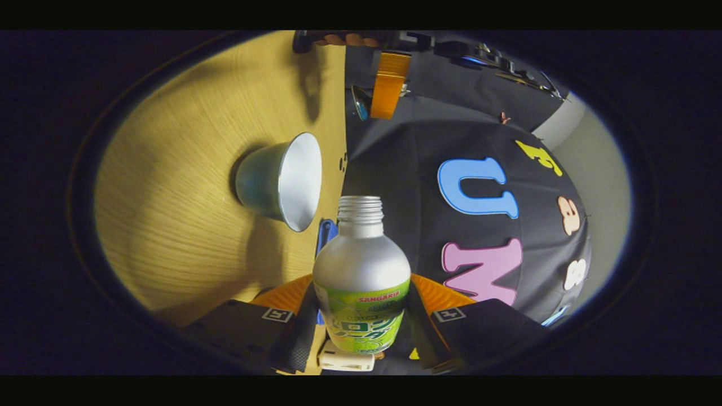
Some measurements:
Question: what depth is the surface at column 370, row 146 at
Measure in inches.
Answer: 24.1

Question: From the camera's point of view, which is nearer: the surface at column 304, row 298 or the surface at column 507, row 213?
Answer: surface at column 304, row 298

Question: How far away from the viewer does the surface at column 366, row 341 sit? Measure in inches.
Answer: 3.7

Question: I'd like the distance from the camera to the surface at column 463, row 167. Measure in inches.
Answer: 22.2

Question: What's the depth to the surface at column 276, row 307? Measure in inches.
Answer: 3.1

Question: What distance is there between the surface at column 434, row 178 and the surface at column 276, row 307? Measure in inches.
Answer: 24.0

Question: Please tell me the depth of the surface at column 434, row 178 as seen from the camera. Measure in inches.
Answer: 22.8

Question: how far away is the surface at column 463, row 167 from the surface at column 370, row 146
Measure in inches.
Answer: 13.9

